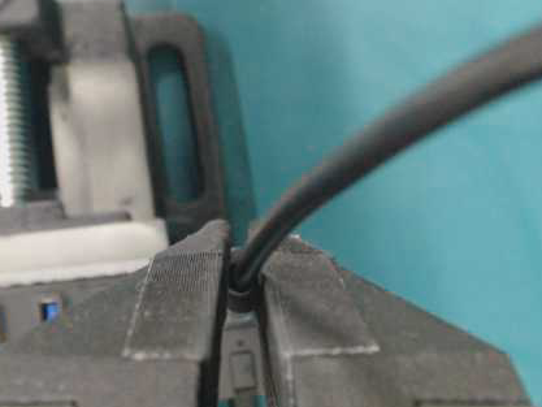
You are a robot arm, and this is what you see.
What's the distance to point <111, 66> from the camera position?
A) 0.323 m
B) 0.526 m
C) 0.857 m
A
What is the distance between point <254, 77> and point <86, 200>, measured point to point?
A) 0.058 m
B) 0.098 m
B
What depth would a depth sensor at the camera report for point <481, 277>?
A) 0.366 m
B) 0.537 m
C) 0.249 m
A
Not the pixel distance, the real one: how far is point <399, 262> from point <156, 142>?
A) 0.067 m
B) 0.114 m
B
